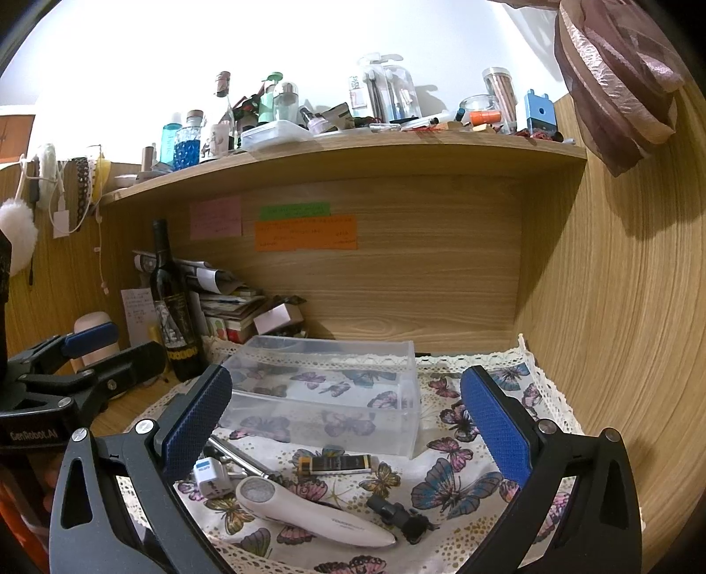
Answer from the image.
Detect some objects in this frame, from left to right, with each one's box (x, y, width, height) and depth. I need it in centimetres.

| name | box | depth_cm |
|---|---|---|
| dark wine bottle | [150, 219, 56, 163] | 40.7 |
| blue glass bottle | [159, 112, 23, 55] | 38.3 |
| blue glass bottle | [173, 110, 30, 60] | 32.0 |
| pink paper note | [190, 196, 52, 45] | 53.0 |
| white small box | [193, 457, 41, 42] | 19.3 |
| silver metal tube | [207, 435, 66, 44] | 24.7 |
| clear plastic box | [221, 336, 199, 122] | 38.4 |
| white handheld beauty device | [236, 476, 160, 72] | 18.3 |
| clear plastic box | [241, 120, 72, 31] | 23.8 |
| white small box | [254, 303, 50, 32] | 48.2 |
| orange paper note | [255, 215, 102, 36] | 49.8 |

